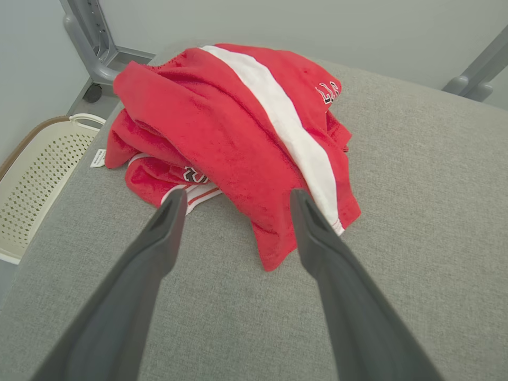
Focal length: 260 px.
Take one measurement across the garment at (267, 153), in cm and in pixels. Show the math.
Real span: about 26.8 cm
Edges: (123, 70), (357, 205)
Span in the image = sqrt((357 - 123)^2 + (205 - 70)^2) = 270 px
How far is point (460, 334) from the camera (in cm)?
21.6
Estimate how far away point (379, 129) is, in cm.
31.8
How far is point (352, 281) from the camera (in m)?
0.066
